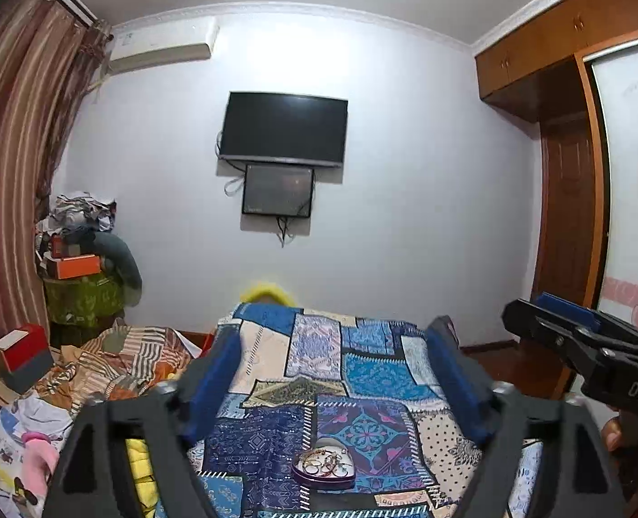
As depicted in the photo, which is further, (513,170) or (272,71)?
(513,170)

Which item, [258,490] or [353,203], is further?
[353,203]

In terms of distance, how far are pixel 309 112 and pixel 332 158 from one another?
32.2cm

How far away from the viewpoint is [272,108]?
1.451 m

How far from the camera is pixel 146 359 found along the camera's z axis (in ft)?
2.875

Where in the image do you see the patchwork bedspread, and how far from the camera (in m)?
(360, 373), 0.796 m

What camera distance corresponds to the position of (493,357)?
1.836m

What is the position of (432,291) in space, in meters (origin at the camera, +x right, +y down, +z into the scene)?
(0.784, 0.225, 1.808)

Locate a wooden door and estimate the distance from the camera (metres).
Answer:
[564,247], 1.475 metres

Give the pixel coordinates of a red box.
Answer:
(19, 357)

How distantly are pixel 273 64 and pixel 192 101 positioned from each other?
1.899ft

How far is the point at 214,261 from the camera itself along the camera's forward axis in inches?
63.72

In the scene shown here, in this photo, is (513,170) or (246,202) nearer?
(246,202)

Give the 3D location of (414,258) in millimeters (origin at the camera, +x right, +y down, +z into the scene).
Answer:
(629, -5, 1755)

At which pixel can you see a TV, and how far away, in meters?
[284, 130], 1.479 meters

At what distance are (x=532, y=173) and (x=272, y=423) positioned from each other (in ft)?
8.348

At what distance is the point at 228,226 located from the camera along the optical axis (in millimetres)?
1600

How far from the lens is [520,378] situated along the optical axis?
1.511m

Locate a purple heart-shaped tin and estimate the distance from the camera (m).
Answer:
(323, 468), 0.342 m

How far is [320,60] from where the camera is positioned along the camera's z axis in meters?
1.492

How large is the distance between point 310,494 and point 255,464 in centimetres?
11.4

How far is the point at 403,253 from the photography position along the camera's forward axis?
5.704 feet
